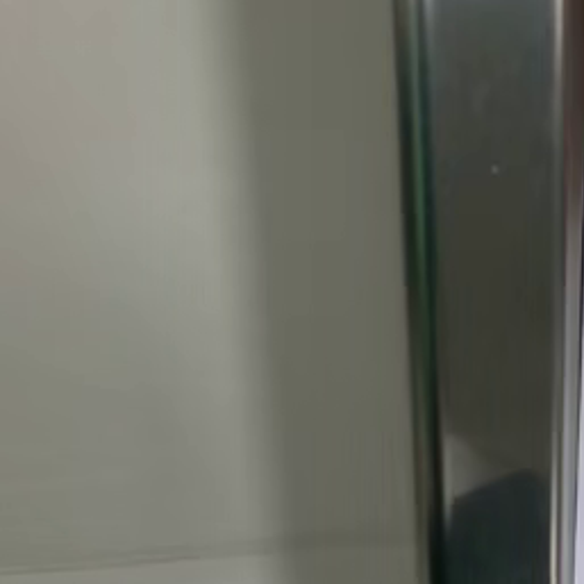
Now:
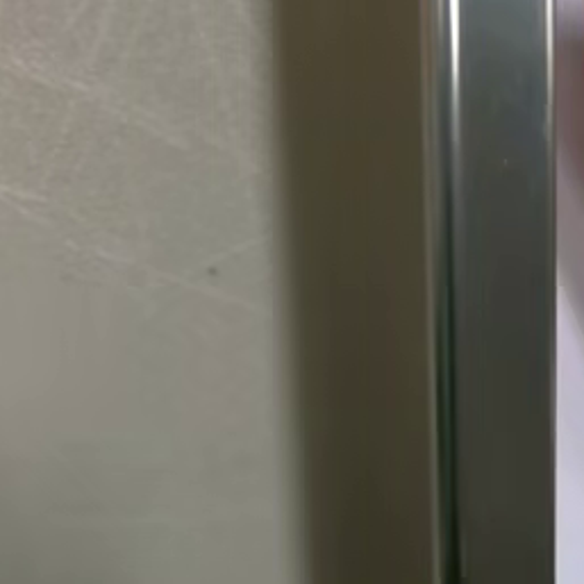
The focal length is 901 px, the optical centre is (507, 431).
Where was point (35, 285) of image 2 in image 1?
out of view
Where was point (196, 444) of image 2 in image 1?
out of view
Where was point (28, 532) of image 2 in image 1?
out of view
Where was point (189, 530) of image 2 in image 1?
out of view
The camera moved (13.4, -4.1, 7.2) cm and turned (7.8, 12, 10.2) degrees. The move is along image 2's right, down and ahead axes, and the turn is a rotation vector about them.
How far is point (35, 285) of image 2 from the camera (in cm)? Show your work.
In image 1: out of view, so can't triangulate
Depth by eye ~ 8.7 cm
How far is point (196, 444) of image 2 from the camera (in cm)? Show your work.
In image 1: out of view, so can't triangulate
Depth by eye ~ 9.7 cm
